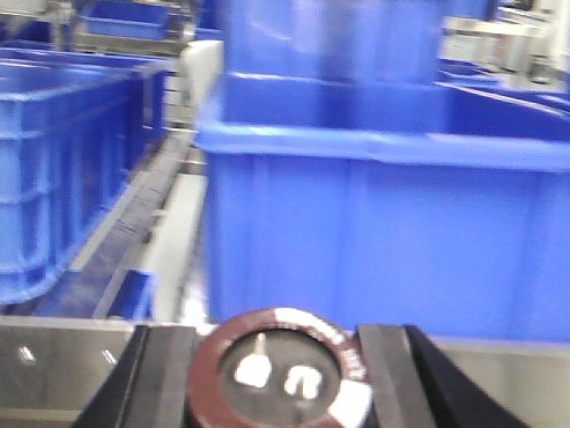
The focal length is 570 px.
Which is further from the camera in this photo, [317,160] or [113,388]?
[317,160]

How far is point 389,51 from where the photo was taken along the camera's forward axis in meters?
0.881

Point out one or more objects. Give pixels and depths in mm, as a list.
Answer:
- cylindrical capacitor (278, 392): 91 mm
- blue bin (426, 231): 417 mm

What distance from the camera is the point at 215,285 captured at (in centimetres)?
42.8

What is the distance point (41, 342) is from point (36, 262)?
0.245ft

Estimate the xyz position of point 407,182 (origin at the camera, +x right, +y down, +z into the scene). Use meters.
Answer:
(0.086, -0.022, 0.402)

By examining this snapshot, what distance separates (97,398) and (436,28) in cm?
87.3

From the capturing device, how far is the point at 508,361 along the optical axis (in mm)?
430

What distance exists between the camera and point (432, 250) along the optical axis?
0.422 metres

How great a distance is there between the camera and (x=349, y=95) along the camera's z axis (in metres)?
0.871

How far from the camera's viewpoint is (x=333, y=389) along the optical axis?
0.093 m

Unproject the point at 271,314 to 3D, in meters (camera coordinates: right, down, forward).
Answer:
(-0.002, 0.018, 0.103)

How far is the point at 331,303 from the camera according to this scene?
1.415 feet

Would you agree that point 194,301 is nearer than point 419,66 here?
Yes

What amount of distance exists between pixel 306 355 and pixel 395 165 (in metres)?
0.312

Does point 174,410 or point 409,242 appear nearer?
point 174,410

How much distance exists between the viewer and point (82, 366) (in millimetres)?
408

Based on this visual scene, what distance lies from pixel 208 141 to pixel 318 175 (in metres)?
0.079
